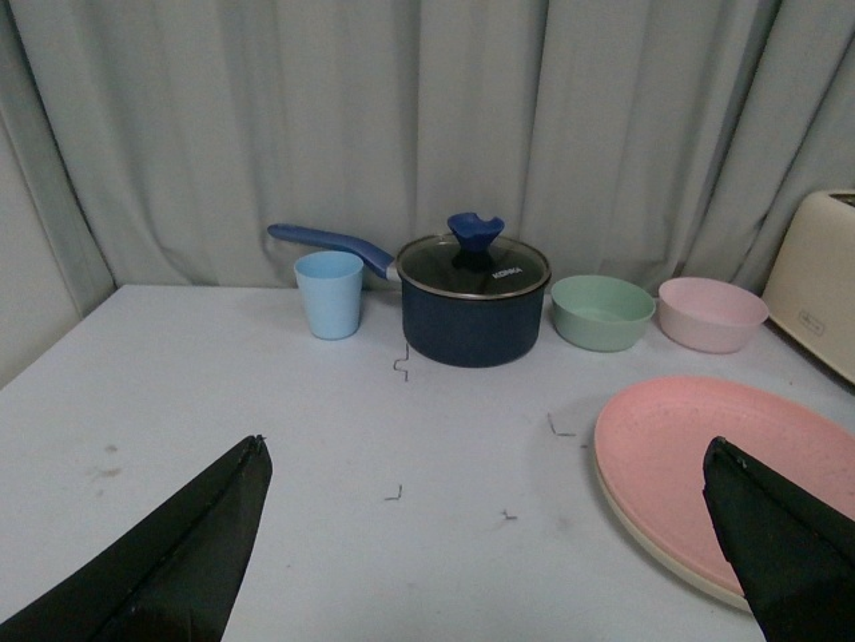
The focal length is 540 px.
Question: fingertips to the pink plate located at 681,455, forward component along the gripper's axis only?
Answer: 25.8 cm

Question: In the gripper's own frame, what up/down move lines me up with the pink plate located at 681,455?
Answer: down: 24.9 cm

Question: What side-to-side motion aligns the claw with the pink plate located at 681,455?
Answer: right: 20.8 cm

